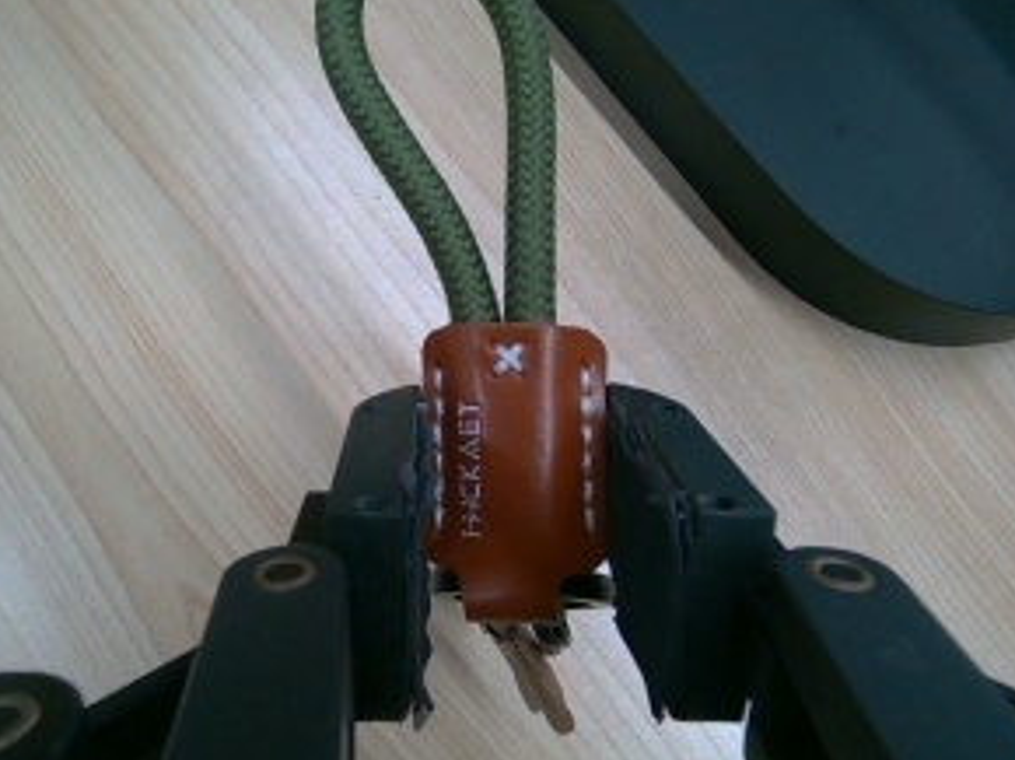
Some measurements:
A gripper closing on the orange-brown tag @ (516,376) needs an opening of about 2.1 cm.
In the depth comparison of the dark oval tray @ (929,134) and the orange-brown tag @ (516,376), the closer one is the orange-brown tag.
